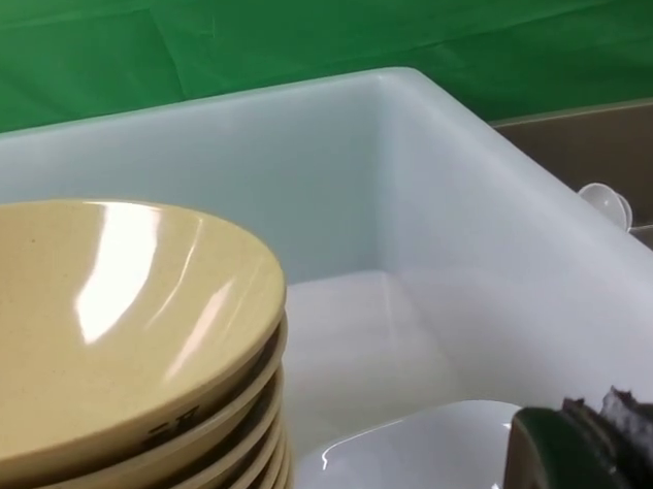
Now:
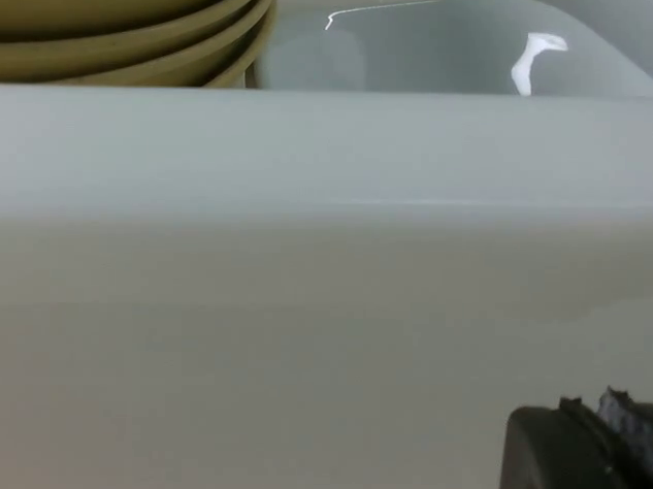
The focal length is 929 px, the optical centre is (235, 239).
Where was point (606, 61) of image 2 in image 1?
hidden
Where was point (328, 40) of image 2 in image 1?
[343, 472]
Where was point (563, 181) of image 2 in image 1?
out of view
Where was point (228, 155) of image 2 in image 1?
out of view
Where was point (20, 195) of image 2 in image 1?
out of view
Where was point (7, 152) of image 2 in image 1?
out of view
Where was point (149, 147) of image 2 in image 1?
out of view
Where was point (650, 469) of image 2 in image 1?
on the gripper
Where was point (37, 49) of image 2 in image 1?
out of view
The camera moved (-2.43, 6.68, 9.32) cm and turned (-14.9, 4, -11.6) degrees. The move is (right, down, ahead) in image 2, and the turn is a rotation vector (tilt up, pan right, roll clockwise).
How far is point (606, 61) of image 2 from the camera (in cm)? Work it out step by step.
Same point in image 1: hidden, so can't triangulate
Estimated depth ≈ 31.5 cm
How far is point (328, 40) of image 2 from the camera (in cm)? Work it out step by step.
Same point in image 1: (343, 472)
Lens distortion: small
Without the rotation = (343, 472) rotated by (14.9, -4, 11.6) degrees = (252, 236)
Parallax in y = 236 - 40 = 196 px
Pixels from centre = 236 - 239 = -3 px
Depth = (focal length × move down - pixels from centre × move ahead) / parallax = (929 × 6.68 - (-3) × 9.32) / 196 = (6205.72 - (-27.96)) / 196 = 6233.68 / 196 = 31.8 cm
